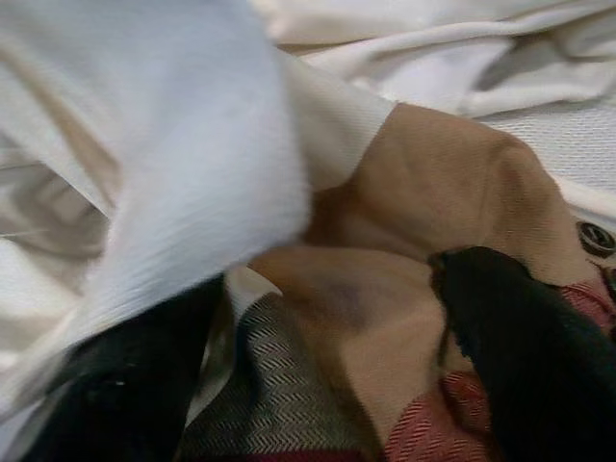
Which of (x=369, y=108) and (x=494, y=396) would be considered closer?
(x=494, y=396)

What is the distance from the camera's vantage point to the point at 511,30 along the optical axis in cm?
12.3

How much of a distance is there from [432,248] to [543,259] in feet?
0.082

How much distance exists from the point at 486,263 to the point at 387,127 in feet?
0.132

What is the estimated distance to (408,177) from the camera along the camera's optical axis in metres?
0.103

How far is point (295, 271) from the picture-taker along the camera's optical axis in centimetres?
10.1

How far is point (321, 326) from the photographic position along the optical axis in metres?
0.093

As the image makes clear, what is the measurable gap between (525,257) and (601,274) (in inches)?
0.64

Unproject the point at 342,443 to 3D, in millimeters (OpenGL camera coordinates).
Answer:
(5, -33, -58)

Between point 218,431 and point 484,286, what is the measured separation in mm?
61

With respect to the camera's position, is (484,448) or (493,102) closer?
(484,448)

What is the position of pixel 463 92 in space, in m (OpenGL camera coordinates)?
(0.051, 0.043, -0.125)

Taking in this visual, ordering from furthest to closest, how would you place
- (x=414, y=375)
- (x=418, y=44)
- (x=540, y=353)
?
(x=418, y=44)
(x=414, y=375)
(x=540, y=353)

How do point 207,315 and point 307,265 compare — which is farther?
point 307,265

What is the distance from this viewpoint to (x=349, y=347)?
0.089m

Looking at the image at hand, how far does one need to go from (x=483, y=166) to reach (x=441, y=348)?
0.048 m

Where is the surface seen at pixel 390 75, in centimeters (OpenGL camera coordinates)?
(2.7, 4.8, -12.3)

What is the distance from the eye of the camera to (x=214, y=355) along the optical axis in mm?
76

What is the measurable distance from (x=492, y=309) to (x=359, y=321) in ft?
0.098

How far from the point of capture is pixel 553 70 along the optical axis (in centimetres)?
12.9

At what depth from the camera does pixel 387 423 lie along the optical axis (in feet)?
0.255

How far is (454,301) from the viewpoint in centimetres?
9.2

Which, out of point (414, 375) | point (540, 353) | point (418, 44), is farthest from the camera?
point (418, 44)
